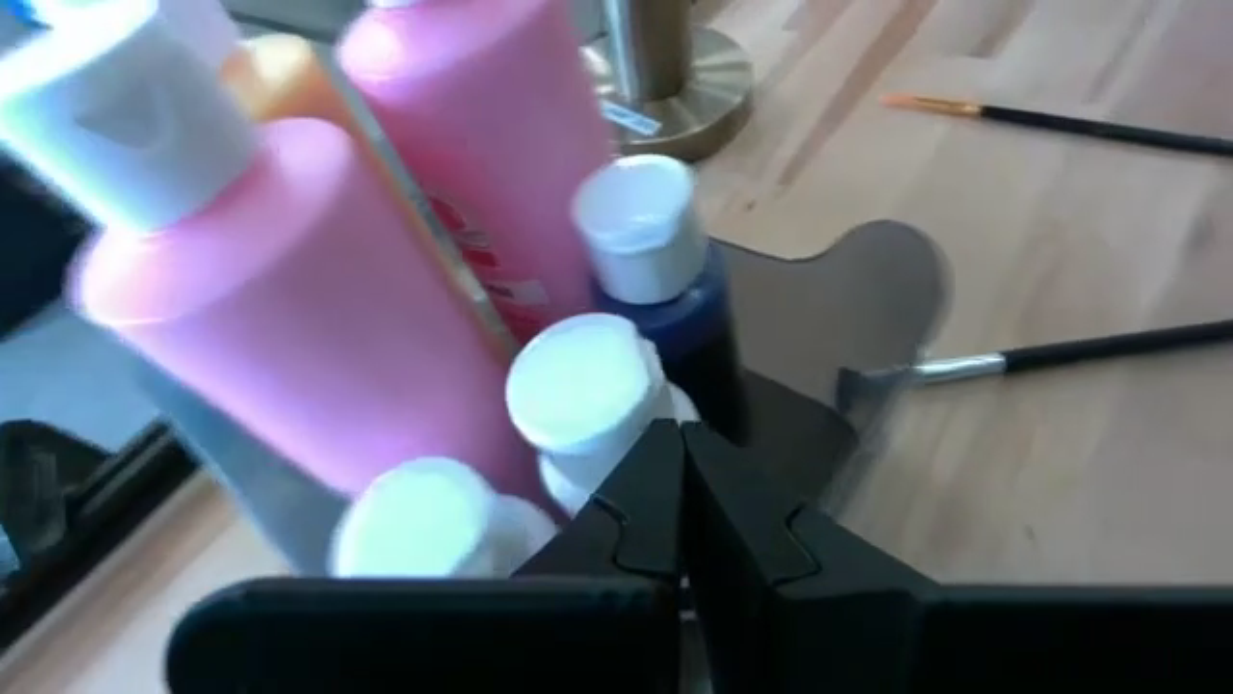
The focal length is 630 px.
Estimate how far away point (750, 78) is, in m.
0.300
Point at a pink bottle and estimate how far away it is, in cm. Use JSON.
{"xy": [459, 66], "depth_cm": 11.7}
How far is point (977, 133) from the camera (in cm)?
26.1
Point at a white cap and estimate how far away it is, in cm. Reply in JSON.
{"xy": [126, 126], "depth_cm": 8.1}
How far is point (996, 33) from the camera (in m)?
0.298
